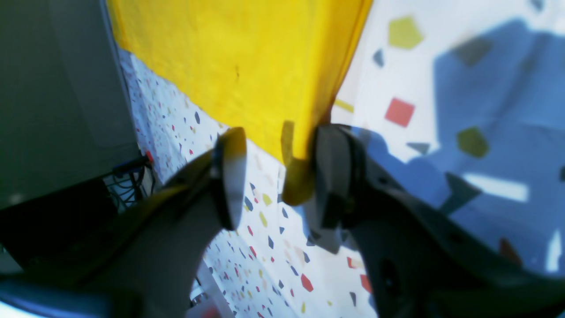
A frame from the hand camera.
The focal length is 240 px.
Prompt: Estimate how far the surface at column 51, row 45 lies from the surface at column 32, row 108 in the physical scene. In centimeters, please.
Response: Approx. 15.0 cm

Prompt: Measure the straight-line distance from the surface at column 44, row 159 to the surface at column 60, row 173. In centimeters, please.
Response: Approx. 5.4 cm

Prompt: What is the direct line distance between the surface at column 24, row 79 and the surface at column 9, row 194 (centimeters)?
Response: Approx. 28.9 cm

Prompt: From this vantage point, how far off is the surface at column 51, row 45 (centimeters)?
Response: Approx. 49.8 cm

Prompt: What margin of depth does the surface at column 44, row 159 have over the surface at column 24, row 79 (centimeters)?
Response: Approx. 8.8 cm

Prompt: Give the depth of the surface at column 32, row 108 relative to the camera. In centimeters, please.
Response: Approx. 52.7 cm

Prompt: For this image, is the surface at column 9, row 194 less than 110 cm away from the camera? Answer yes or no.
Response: Yes

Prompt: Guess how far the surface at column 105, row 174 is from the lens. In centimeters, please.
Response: Approx. 69.8 cm

